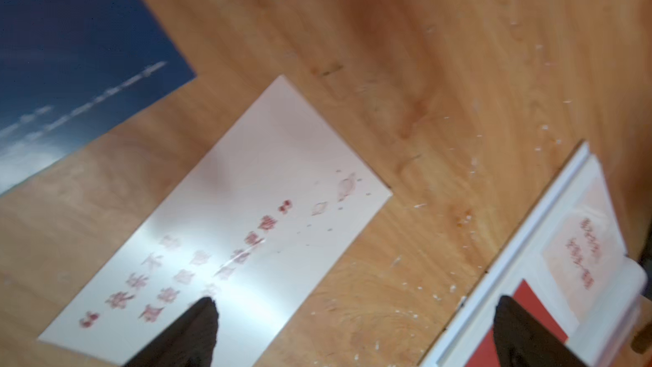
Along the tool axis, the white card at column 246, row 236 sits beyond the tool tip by 4.6 centimetres.
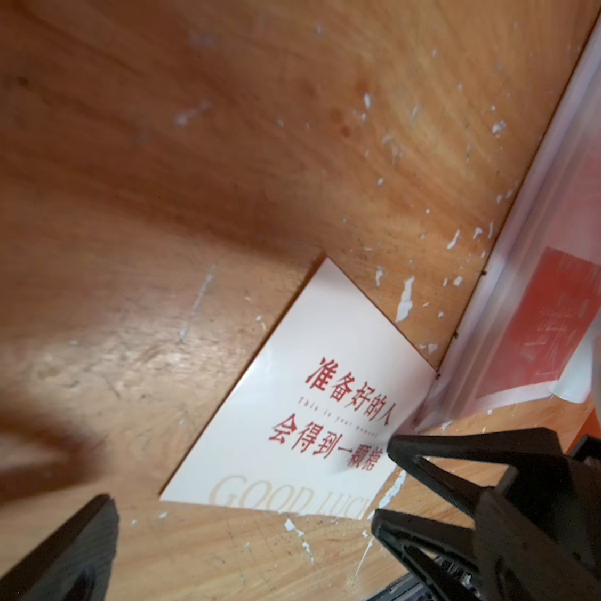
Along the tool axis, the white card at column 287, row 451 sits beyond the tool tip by 4.5 centimetres.
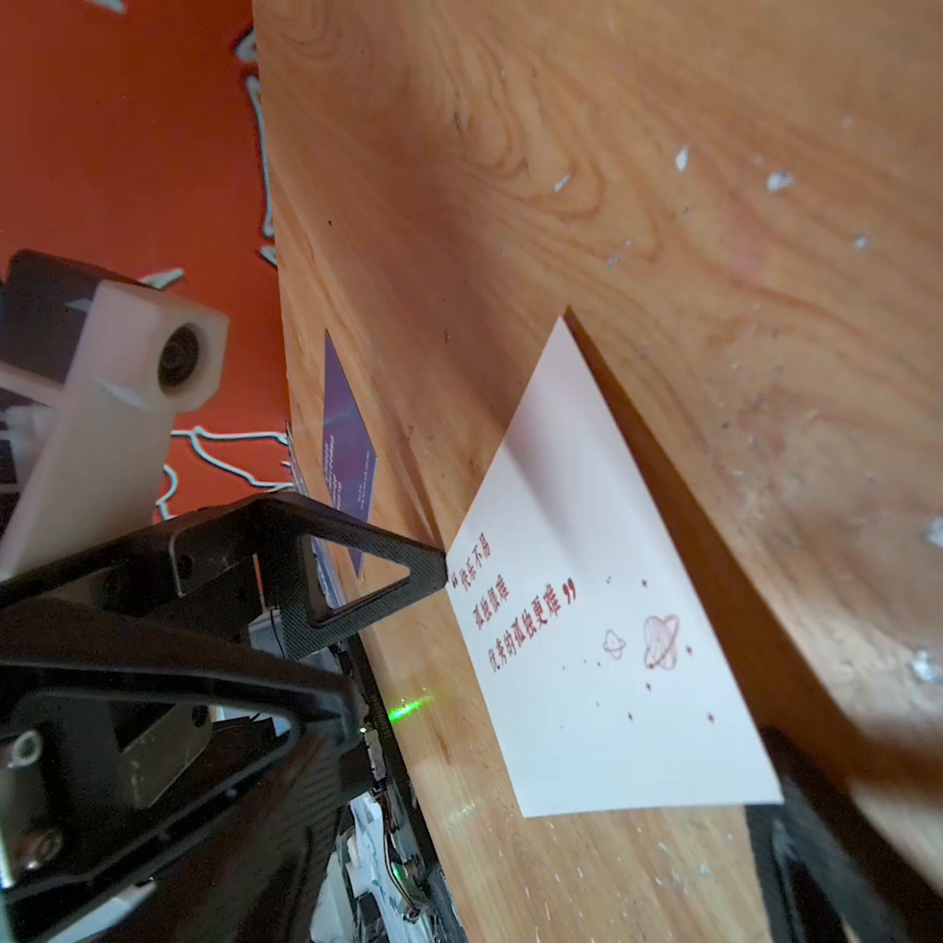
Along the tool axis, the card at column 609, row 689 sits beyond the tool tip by 3.5 centimetres.
